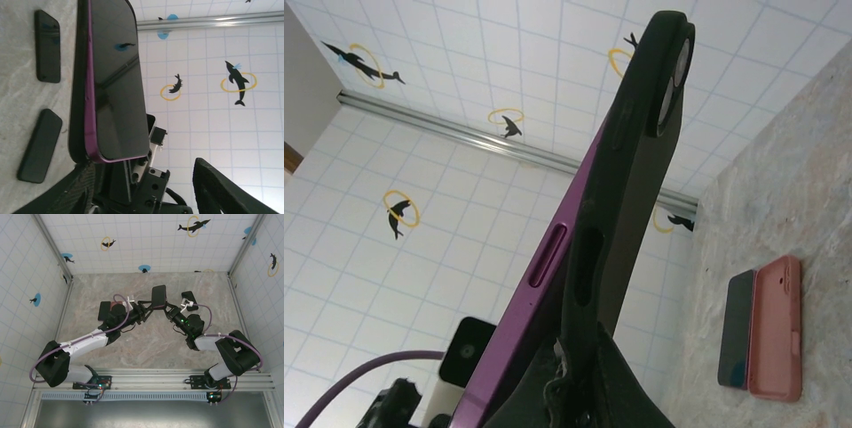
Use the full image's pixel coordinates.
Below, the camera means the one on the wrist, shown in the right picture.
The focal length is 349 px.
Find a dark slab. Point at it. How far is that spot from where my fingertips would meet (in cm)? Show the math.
Where the fingertips would meet: pixel (578, 342), depth ≈ 9.5 cm
Dark slab: pixel (736, 325), depth ≈ 44.8 cm
Forward = object depth - fingertip depth = 44.8 - 9.5 = 35.3 cm
Right of the fingertips ≈ 21.3 cm
Down from the fingertips ≈ 10.9 cm
Distance = √(forward² + right² + down²) = √(35.3² + 21.3² + 10.9²) = 42.6 cm
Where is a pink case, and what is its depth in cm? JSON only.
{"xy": [777, 325], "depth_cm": 37.4}
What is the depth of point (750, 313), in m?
0.423
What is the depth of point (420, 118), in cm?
87.7
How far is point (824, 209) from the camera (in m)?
0.364
